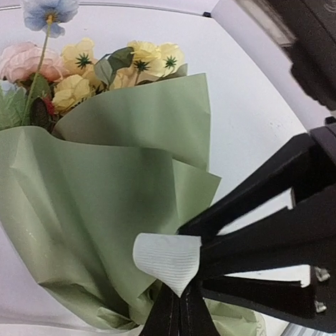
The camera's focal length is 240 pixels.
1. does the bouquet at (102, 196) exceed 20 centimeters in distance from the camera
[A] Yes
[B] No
B
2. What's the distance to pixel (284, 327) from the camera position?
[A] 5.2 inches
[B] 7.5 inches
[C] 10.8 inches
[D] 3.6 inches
C
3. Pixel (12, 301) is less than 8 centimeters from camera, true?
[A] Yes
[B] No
B
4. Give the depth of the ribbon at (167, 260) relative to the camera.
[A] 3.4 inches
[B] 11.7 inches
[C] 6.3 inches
A
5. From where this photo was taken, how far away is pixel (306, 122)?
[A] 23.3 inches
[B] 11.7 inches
A
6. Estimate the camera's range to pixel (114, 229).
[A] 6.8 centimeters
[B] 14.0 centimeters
B
